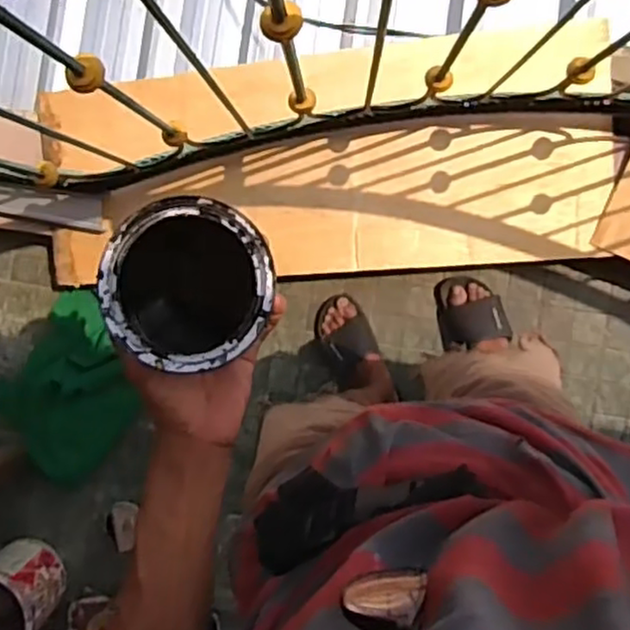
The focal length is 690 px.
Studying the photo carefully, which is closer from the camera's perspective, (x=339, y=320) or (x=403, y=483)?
(x=403, y=483)

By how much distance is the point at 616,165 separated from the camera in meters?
1.274

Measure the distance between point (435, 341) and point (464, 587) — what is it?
1162mm

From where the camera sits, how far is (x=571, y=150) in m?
1.272

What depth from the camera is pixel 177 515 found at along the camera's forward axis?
0.477 metres

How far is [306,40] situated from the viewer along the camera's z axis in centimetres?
167.9

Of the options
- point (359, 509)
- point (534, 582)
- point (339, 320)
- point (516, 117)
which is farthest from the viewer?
point (339, 320)

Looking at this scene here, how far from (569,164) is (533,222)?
0.406 feet

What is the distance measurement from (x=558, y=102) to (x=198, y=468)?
101.9 centimetres

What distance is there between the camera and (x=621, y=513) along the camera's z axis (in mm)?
413

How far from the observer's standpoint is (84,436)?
151.9cm

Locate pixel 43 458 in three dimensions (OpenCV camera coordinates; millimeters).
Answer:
(-594, 310, 1501)

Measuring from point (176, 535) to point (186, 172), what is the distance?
960 millimetres

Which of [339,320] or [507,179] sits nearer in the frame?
[507,179]

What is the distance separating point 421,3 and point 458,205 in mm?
658

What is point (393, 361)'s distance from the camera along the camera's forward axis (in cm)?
147.4

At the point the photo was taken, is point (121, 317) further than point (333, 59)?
No

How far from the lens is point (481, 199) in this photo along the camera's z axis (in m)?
1.296

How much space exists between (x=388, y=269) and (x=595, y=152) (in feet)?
1.419

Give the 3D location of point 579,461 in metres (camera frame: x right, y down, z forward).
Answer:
(0.191, 0.104, 0.524)

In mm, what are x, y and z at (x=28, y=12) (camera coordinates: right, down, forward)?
(-747, -787, 1674)

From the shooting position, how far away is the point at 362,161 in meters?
1.265

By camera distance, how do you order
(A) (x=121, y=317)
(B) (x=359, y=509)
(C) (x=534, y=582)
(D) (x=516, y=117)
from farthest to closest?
(D) (x=516, y=117)
(B) (x=359, y=509)
(A) (x=121, y=317)
(C) (x=534, y=582)
